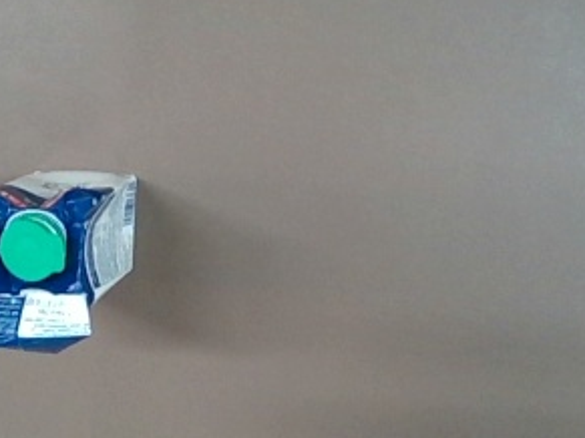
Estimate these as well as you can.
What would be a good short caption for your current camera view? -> Carton on a plain surface
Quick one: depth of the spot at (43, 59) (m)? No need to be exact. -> 0.54 meters
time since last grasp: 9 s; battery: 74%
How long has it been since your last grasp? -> 9 seconds
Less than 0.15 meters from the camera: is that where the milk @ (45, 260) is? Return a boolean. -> false
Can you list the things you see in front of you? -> I see a blue and white carton with a green cap on a plain grey-brown surface.
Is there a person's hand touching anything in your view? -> No, no hand is visible.
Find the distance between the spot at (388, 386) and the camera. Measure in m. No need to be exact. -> 0.60 meters
